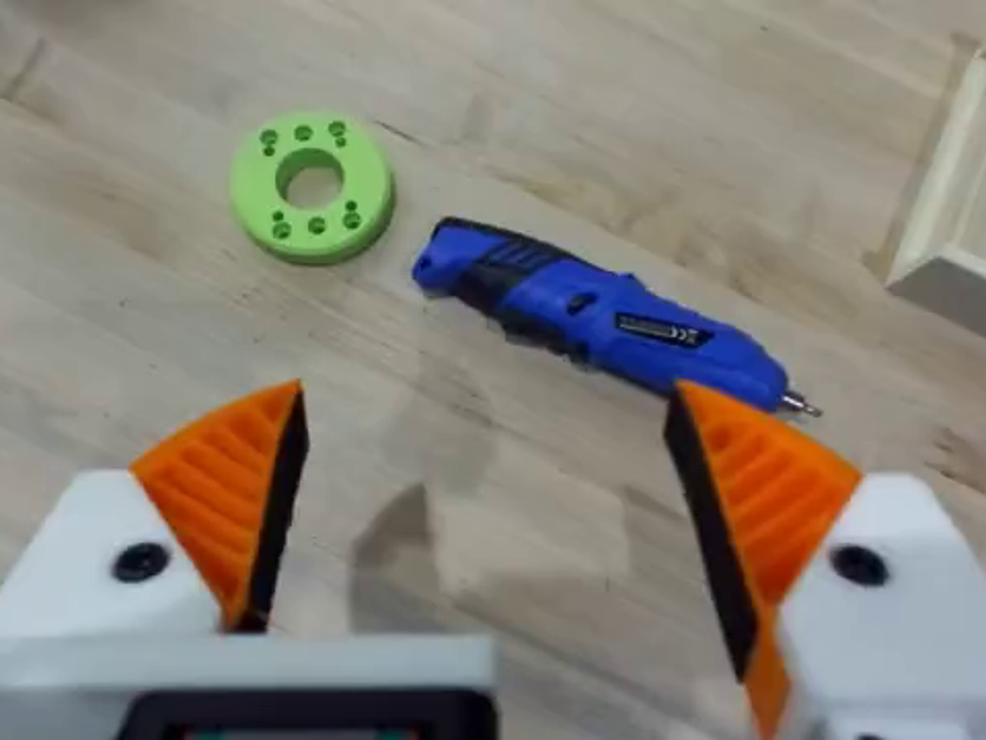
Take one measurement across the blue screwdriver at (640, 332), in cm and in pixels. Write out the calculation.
Actual size ≈ 20.4 cm
Edges: (424, 251), (793, 390)
Size in the image = √((793 - 424)² + (390 - 251)²) = 394 px
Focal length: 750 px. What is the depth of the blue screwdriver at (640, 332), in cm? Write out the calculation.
Distance from the camera = focal length · actual size / size in the image = 750 · 20.4 / 394 = 38.8 cm
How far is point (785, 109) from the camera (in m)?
0.47
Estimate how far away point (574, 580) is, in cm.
39.1
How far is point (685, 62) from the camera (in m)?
0.48
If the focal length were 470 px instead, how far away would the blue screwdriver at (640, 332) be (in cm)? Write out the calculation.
Distance from the camera = focal length · actual size / size in the image = 470 · 20.4 / 394 = 24.3 cm
